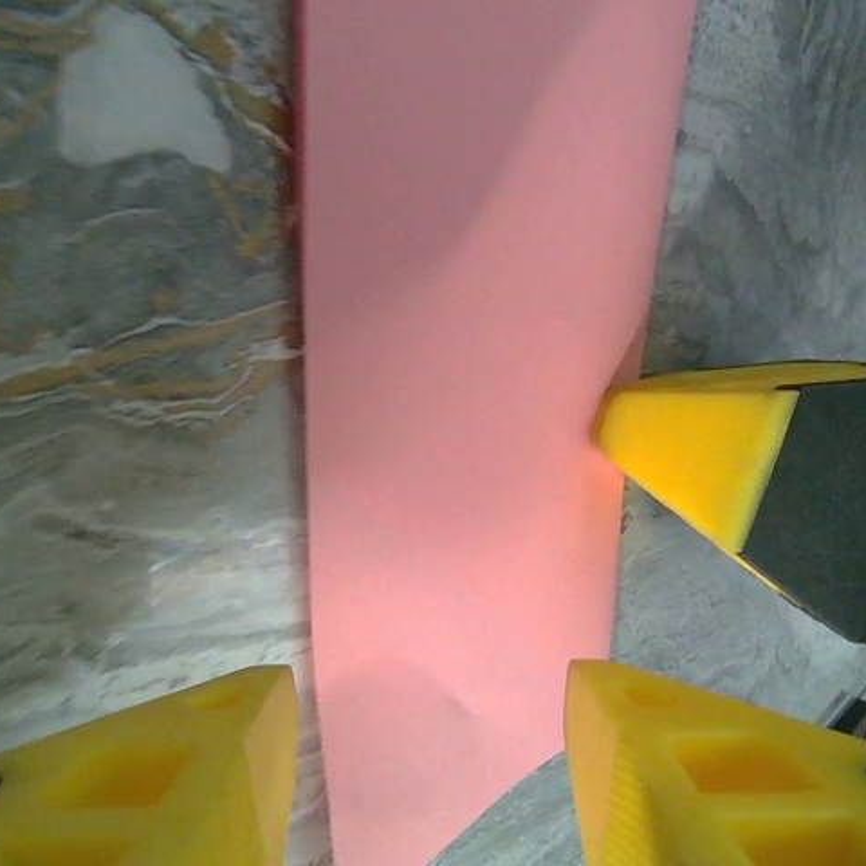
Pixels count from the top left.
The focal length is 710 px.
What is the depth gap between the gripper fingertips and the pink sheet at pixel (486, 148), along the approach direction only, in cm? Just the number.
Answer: 6.6
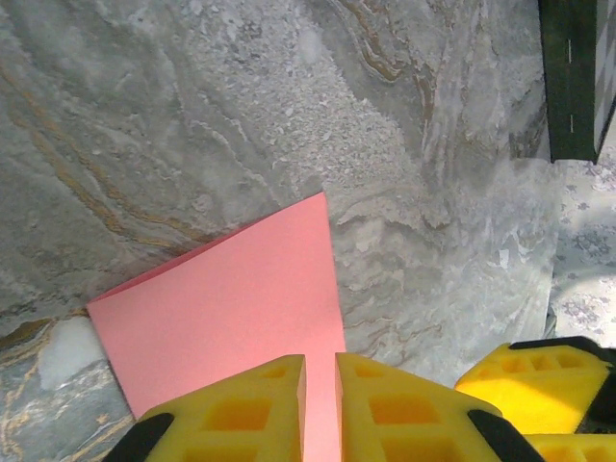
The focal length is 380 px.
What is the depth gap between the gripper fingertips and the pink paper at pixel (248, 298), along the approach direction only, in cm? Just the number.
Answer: 4.9
